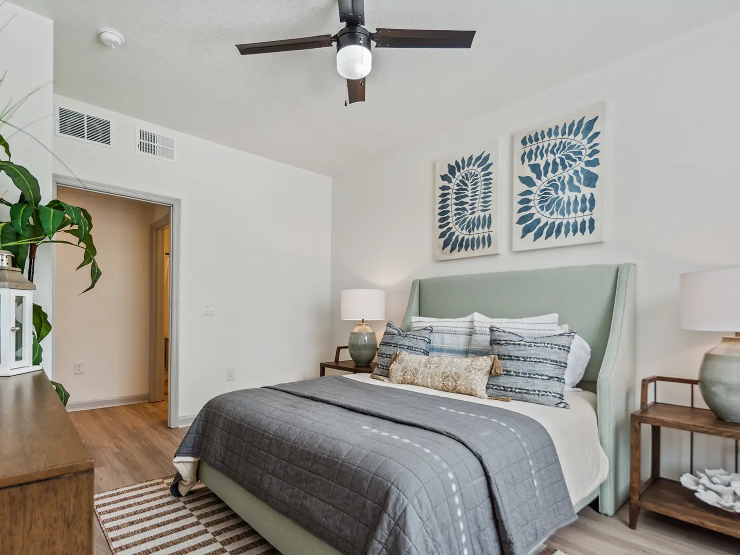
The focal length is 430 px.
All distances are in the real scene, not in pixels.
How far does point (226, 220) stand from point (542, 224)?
2721mm

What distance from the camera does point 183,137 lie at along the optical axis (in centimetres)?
373

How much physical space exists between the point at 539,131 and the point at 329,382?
2.26 meters

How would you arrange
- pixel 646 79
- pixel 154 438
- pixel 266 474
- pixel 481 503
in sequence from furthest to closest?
pixel 154 438 > pixel 646 79 > pixel 266 474 > pixel 481 503

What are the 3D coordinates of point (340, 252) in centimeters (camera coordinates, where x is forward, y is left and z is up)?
(475, 33, 28)

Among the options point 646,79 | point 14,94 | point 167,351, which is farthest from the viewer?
point 167,351

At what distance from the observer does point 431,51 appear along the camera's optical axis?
8.40 feet

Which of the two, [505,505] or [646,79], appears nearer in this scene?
[505,505]

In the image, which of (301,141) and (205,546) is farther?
(301,141)

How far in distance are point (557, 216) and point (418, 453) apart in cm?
211

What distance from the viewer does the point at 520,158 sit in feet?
10.4

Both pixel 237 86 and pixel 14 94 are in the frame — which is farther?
pixel 237 86

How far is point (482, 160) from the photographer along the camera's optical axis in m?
3.41

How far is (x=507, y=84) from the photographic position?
2992 millimetres

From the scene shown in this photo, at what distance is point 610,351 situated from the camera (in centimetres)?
241

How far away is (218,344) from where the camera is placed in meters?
3.90

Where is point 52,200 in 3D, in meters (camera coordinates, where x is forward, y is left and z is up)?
(2.14, 1.61, 0.39)

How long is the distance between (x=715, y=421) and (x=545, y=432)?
32.1 inches

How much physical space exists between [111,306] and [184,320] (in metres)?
1.39

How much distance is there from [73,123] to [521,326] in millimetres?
3498

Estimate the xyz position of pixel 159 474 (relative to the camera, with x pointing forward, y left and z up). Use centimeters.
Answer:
(266, 132, -123)

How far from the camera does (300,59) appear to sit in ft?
8.61

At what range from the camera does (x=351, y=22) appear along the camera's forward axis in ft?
6.75
